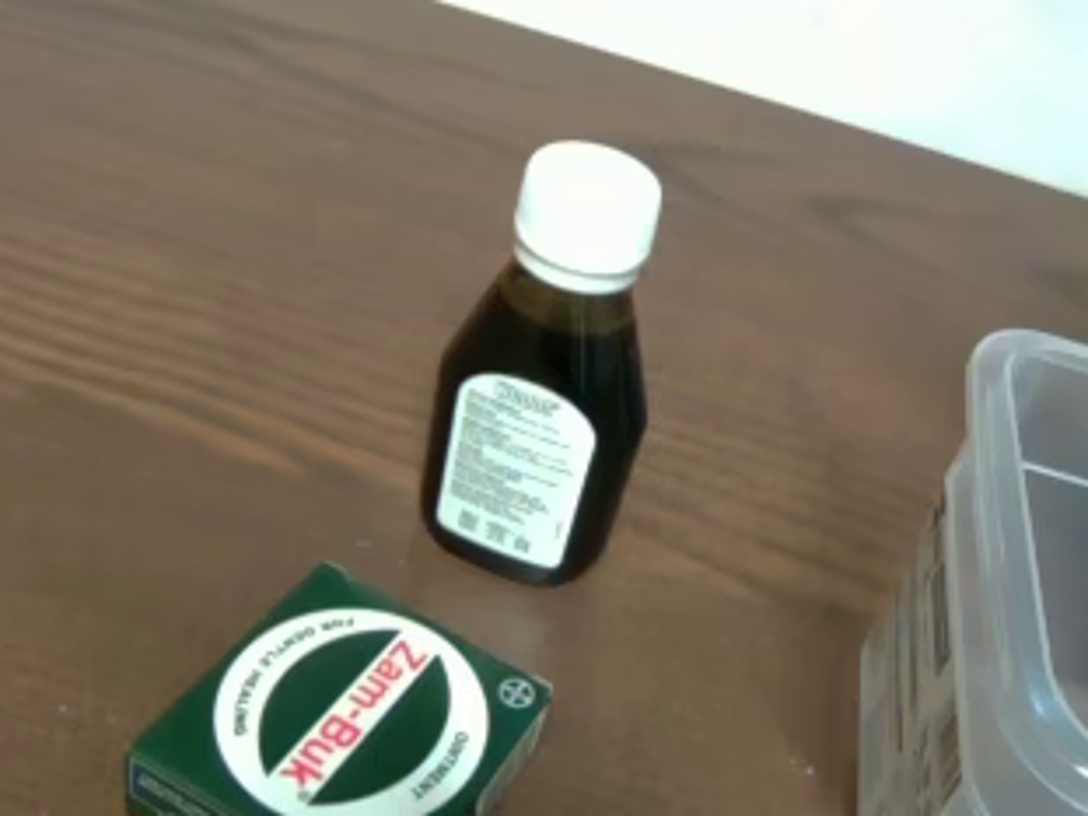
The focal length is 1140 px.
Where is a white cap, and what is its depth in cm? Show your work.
Position in the image: (589, 208)
Endpoints: (568, 289), (604, 147)
Apparent span = √((604 − 568)² + (289 − 147)²) = 146 px
Actual span ≈ 3.3 cm
Depth = focal length × actual span / apparent span = 1140 × 3.3 / 146 = 25.8 cm
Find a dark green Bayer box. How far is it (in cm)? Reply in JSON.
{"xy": [323, 768], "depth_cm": 22.9}
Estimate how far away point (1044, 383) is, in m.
0.25
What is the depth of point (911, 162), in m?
0.56
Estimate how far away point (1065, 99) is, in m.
0.56
